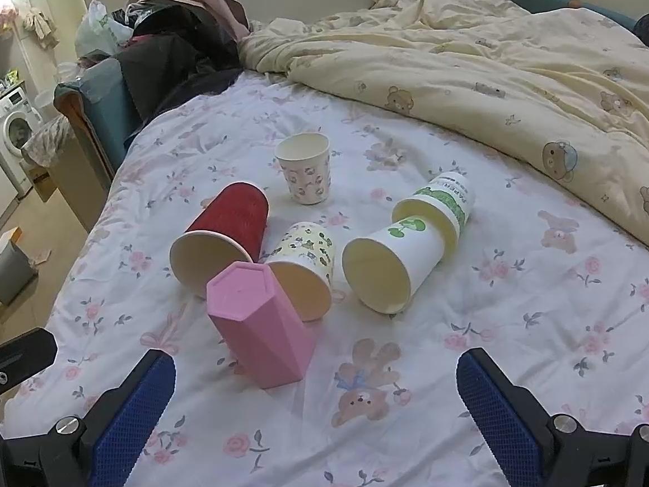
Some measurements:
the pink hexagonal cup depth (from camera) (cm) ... 22
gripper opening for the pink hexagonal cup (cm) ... 5
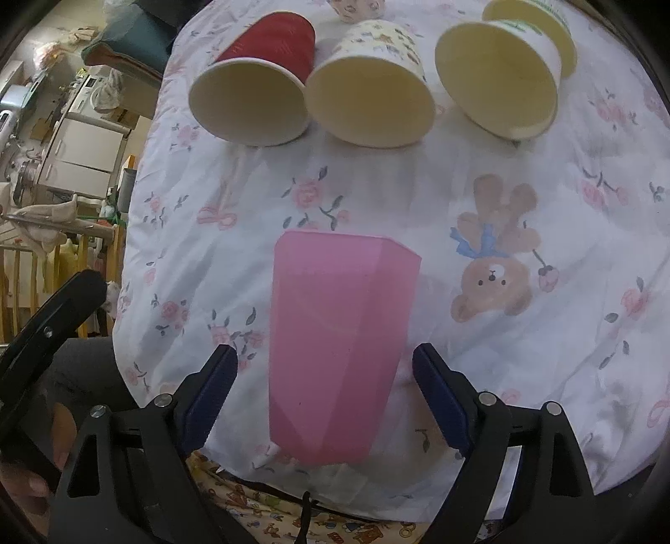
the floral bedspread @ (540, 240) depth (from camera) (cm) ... 10
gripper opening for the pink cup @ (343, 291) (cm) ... 6
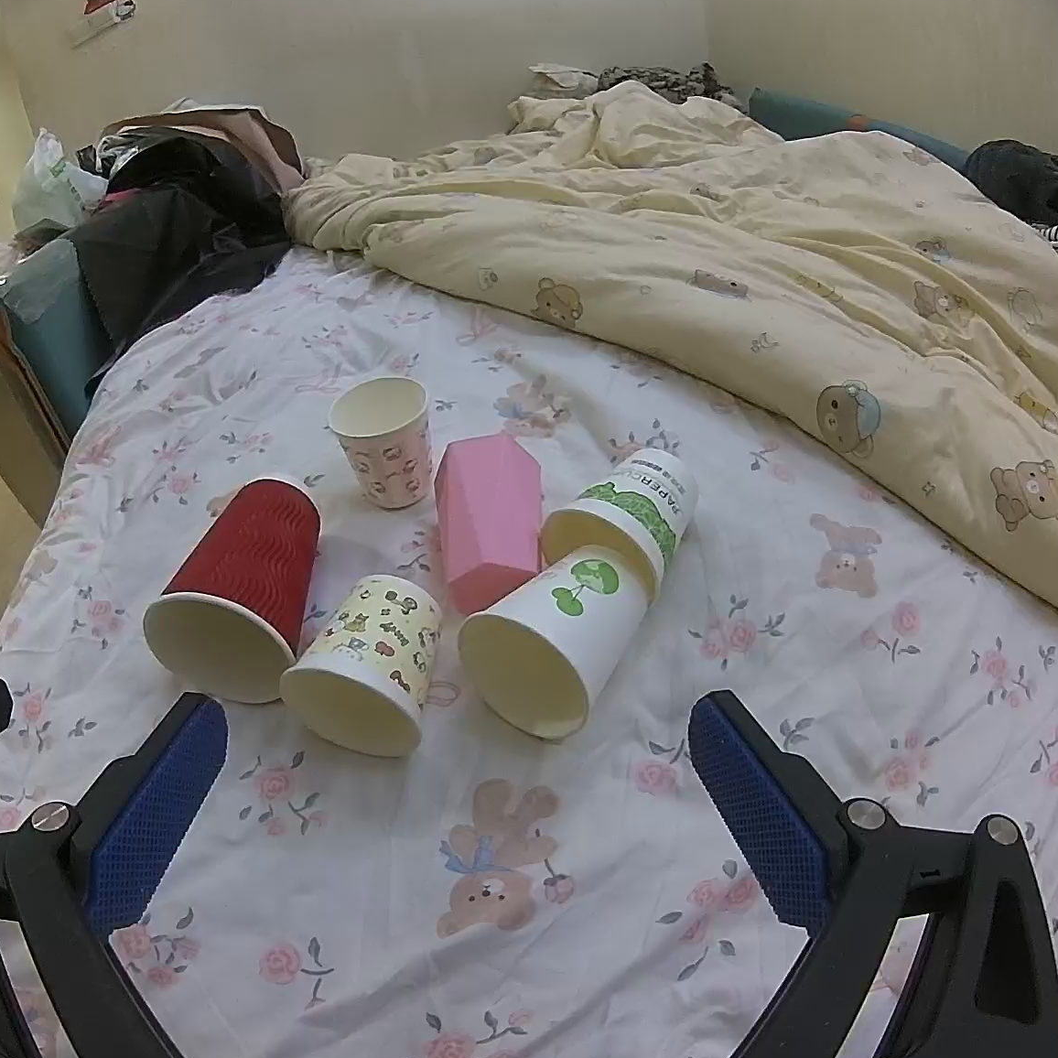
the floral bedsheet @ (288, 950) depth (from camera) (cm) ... 20
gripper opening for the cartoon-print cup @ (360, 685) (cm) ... 6
